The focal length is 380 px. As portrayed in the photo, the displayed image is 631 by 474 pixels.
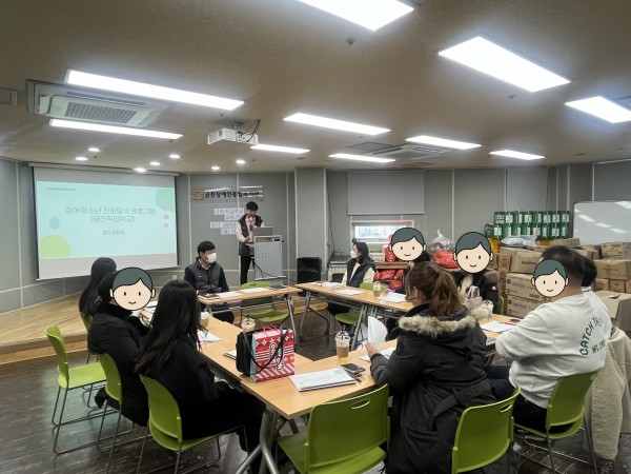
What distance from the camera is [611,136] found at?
206 inches

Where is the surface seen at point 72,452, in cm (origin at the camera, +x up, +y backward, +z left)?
(-154, -276, 174)

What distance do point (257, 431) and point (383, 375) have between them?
0.90 m

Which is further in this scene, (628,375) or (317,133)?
(317,133)

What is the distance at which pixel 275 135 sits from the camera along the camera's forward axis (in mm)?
4785

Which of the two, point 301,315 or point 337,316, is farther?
point 301,315

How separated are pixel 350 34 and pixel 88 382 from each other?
297cm

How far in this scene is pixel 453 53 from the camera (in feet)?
8.25

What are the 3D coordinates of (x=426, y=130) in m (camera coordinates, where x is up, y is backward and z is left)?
(1.29, -4.66, -1.35)

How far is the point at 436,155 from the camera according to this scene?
6.38 metres

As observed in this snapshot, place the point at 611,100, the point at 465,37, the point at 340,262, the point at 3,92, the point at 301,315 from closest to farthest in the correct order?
the point at 465,37
the point at 3,92
the point at 611,100
the point at 301,315
the point at 340,262

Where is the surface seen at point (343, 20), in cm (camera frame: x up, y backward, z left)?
(118, -209, -15)

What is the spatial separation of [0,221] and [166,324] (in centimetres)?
595

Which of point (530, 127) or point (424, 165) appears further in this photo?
point (424, 165)

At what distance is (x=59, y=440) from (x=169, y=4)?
3.12m

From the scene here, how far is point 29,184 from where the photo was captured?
6.66m

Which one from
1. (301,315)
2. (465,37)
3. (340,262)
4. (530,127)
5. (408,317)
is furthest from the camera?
(340,262)

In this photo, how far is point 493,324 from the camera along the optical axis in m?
2.98

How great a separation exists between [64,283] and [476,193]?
852 centimetres

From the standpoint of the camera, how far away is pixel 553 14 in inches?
81.1

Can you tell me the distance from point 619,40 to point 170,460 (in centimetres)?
399

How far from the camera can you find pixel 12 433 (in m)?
3.01

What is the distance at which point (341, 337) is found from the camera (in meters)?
2.33
